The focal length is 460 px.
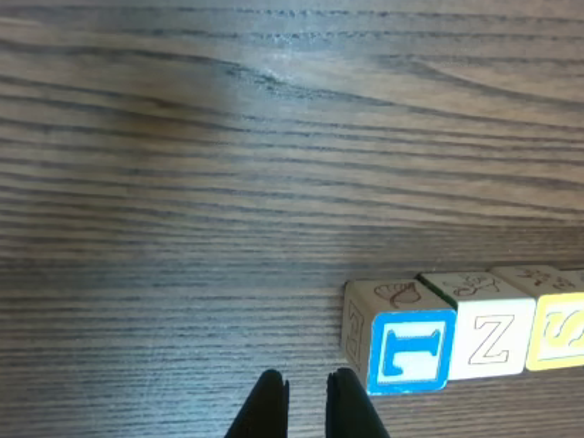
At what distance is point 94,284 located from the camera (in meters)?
0.156

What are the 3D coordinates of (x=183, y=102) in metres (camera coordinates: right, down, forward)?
(-0.034, -0.037, 0.148)

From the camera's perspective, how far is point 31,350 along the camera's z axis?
0.515 feet

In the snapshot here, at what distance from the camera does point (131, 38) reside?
141mm

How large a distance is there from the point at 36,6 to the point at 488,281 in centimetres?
17.6

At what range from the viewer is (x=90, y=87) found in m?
0.142

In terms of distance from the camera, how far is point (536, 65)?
169mm

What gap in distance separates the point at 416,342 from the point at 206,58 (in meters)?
0.114

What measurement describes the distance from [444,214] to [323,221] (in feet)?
0.157

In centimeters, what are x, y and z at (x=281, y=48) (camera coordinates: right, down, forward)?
(-0.3, -5.5, 15.1)

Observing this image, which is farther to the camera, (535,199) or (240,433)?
(535,199)

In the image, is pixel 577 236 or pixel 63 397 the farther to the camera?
pixel 577 236

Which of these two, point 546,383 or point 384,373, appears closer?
point 384,373

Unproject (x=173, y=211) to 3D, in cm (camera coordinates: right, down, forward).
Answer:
(-4.0, -0.2, 15.6)

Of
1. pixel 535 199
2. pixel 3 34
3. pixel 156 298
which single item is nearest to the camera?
pixel 3 34

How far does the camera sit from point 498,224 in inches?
7.14

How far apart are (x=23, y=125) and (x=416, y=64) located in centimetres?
12.8

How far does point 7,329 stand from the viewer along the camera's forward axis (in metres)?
0.154

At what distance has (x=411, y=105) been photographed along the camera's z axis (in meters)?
0.163

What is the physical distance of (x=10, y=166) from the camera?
14.3 centimetres

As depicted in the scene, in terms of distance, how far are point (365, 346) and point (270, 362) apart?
0.042 m

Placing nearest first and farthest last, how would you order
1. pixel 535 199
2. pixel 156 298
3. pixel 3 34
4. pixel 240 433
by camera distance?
pixel 240 433 → pixel 3 34 → pixel 156 298 → pixel 535 199

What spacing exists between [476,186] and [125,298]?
0.136m
